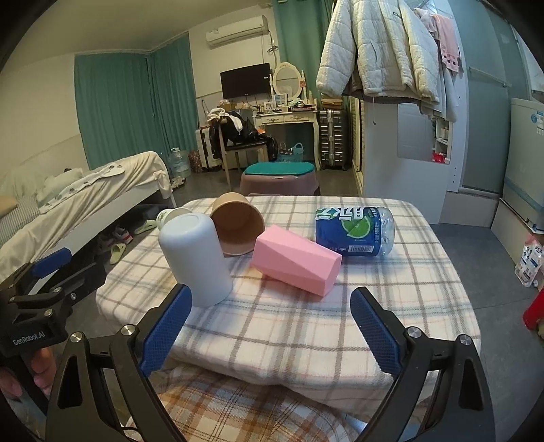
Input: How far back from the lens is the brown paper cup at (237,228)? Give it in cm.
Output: 38.1 cm.
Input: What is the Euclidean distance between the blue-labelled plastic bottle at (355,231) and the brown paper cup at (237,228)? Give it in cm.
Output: 21.2 cm.
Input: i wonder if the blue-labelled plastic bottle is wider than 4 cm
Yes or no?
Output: Yes.
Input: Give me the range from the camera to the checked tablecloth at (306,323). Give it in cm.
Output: 20.7 cm.
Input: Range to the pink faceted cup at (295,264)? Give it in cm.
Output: 22.5 cm.
